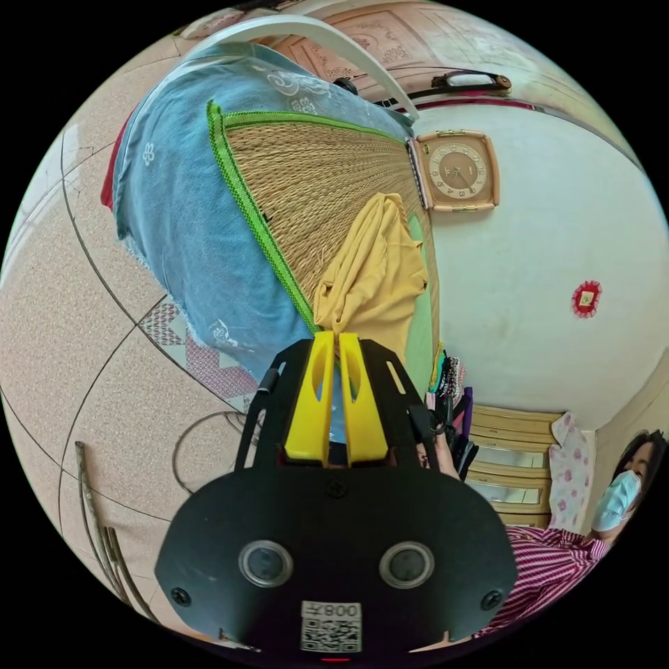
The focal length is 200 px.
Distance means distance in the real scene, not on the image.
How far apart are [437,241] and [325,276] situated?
1.383 metres

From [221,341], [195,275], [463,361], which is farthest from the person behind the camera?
[463,361]

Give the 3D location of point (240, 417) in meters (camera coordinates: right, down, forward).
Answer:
(-0.546, 0.429, 0.973)

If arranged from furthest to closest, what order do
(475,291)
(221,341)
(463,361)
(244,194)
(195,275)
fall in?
(463,361) → (475,291) → (221,341) → (195,275) → (244,194)

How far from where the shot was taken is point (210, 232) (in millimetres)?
181

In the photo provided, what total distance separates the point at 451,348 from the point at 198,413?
2.222 m

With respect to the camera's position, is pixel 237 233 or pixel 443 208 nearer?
pixel 237 233

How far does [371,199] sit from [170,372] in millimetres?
996

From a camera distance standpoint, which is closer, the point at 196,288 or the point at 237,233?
the point at 237,233

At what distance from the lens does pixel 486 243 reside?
3.472 ft

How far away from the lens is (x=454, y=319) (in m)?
1.645

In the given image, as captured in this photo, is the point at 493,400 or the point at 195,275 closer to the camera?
the point at 195,275

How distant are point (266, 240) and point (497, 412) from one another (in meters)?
3.039

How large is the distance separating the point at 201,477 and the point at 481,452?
2.857 m

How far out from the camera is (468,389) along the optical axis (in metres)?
1.969

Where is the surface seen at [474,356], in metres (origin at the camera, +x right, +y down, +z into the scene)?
(1.456, 0.162, 1.781)

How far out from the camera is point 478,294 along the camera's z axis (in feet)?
4.444

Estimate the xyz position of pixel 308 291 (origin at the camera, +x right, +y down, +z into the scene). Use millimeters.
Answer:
(-42, -70, 269)

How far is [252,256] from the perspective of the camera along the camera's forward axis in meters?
0.205

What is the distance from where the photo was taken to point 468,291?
1391mm

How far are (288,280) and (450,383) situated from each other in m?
1.897

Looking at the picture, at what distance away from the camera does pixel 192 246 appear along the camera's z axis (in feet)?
0.679

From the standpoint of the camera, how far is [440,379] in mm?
1745
